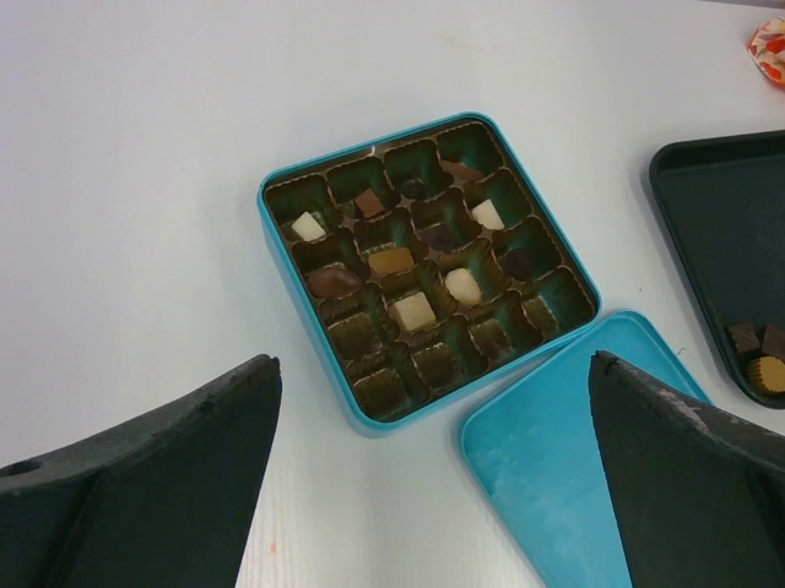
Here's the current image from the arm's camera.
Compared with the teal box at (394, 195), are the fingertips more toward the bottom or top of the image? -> Bottom.
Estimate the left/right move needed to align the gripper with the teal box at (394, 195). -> Left 29 mm.
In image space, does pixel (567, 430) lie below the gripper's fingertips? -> Yes.
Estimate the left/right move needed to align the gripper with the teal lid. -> Right 64 mm.
